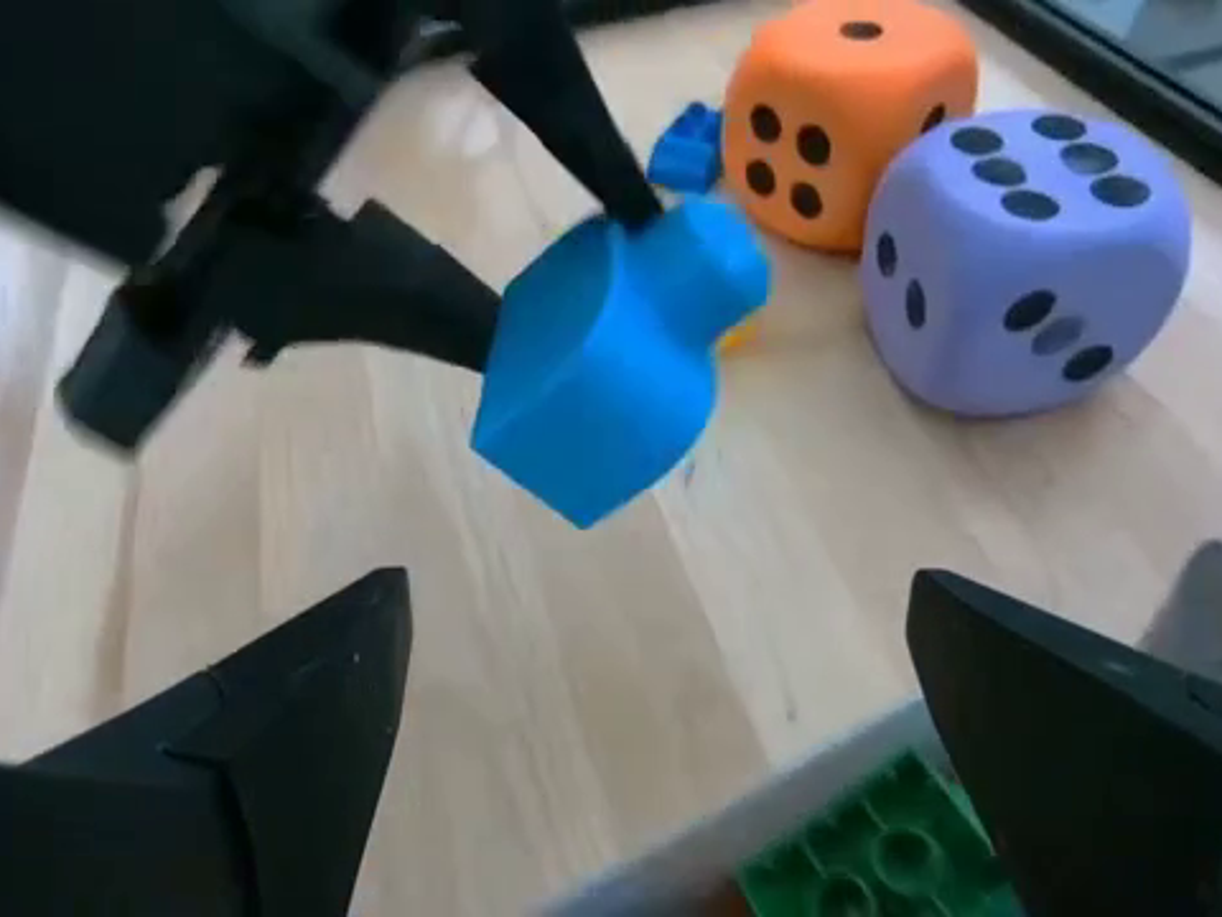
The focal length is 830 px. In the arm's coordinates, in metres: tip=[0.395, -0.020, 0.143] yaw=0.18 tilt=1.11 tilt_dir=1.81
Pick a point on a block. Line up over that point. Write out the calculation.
Block: pixel (596, 370)
Going straight down, the gripper lands at: (684, 897)
Gap right in the picture ≈ -0.010 m
Gap up in the picture ≈ 0.057 m
Picture right, in the arm's axes = (cos(yaw), sin(yaw)) = (cos(0.18), sin(0.18)) = (0.984, 0.179)
Picture up, in the arm's axes = (-sin(yaw), cos(yaw)) = (-0.179, 0.984)
Move = gap right · picture right + gap up · picture up = -0.010 · (0.984, 0.179) + 0.057 · (-0.179, 0.984) = (-0.020, 0.054) m
Goal = tip + move = (0.395, -0.020) + (-0.020, 0.054) = (0.375, 0.034) m
Distance to move = √((-0.020)² + 0.054²) = 0.058 m
Lined up to begin with (within 0.02 m)? 0.058 ≥ 0.02, so no
